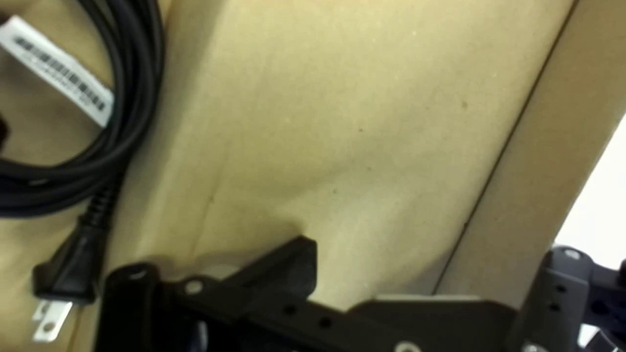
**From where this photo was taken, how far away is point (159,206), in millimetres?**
112 millimetres

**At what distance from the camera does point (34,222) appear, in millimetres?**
127 millimetres

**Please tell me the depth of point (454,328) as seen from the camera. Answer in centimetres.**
8.6 centimetres

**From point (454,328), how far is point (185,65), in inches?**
4.1 inches

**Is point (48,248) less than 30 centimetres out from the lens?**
yes

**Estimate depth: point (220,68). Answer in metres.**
0.106 metres

